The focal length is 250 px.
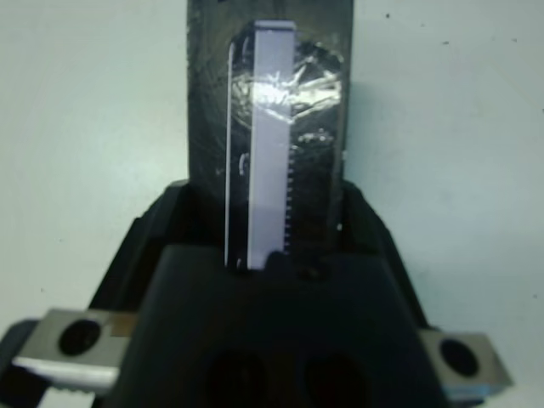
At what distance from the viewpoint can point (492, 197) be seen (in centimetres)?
15.5

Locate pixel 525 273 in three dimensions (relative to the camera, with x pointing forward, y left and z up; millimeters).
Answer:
(152, -169, -43)

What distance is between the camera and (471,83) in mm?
156

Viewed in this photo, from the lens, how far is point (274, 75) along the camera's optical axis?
0.08 meters

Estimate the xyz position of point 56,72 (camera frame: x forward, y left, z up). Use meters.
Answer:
(0.202, 0.164, 0.109)

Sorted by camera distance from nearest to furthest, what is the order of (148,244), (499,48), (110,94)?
(148,244)
(499,48)
(110,94)

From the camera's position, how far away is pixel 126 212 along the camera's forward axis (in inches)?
7.63

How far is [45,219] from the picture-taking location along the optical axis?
0.662 feet

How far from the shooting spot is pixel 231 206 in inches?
3.50

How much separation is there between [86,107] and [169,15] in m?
0.10

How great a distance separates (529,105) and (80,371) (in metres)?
0.25

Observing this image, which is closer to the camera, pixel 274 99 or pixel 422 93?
pixel 274 99

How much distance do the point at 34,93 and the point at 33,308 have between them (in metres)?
0.18

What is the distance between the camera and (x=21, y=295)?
0.20 metres

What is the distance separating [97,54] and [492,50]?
283mm

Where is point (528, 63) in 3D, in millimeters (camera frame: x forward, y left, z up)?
(151, -174, 91)

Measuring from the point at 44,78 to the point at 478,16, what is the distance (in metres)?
0.32

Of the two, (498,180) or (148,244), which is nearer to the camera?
(148,244)

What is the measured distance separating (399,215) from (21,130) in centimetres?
30.0

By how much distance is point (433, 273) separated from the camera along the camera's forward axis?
6.29 inches

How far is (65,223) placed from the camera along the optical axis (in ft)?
0.65

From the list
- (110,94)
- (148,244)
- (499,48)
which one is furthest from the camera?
(110,94)

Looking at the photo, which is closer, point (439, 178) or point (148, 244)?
point (148, 244)
